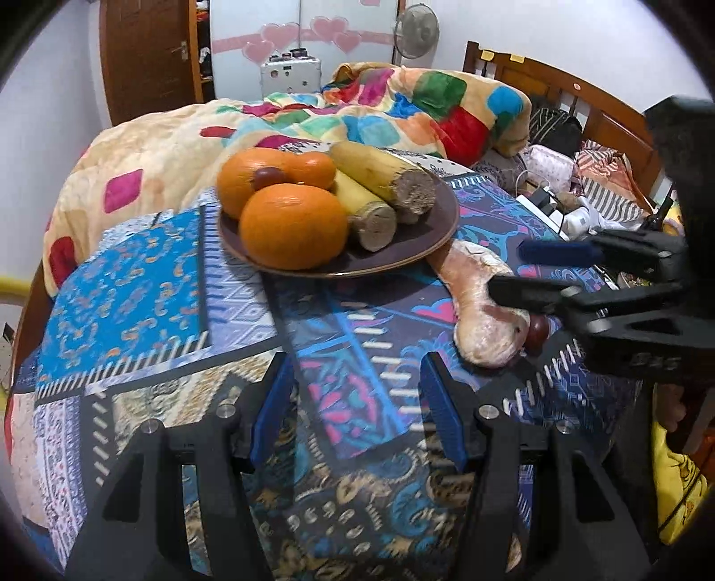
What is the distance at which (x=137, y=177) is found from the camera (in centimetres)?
34.6

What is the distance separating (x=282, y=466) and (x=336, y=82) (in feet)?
4.038

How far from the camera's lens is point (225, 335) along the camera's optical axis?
0.145 metres

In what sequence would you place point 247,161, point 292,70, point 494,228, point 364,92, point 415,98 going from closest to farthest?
point 247,161
point 494,228
point 415,98
point 364,92
point 292,70

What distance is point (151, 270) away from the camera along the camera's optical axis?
17.9 cm

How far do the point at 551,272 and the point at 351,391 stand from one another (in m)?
0.188

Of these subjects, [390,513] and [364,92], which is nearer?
[390,513]

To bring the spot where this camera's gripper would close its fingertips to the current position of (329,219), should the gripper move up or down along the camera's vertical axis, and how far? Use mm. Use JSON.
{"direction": "up", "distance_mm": 72}

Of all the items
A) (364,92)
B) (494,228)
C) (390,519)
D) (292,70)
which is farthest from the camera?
(292,70)

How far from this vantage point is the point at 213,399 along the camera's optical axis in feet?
0.389

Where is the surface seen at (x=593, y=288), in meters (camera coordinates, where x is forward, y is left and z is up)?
(0.179, -0.211, -0.001)

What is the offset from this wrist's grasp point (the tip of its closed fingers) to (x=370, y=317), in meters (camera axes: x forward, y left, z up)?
(0.027, -0.007, 0.018)

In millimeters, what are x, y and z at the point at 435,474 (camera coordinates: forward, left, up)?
(97, -34, -82)

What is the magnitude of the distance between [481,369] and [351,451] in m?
0.080

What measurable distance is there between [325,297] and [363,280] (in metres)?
0.028

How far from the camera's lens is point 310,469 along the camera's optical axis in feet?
0.327

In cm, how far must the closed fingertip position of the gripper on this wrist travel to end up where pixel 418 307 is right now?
5.3

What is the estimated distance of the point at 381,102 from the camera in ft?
2.270

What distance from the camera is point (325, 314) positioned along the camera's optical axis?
15.8 cm

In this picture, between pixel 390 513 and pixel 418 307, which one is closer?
pixel 390 513

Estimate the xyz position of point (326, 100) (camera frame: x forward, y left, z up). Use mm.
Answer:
(833, 116, 687)

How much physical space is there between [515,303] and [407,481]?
98 millimetres

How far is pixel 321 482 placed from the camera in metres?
0.096

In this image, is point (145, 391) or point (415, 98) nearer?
point (145, 391)

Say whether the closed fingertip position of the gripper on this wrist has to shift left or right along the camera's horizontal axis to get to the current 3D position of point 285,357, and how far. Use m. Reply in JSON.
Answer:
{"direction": "left", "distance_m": 0.031}

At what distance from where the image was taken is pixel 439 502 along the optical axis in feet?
0.288

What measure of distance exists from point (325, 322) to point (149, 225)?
1.122 feet
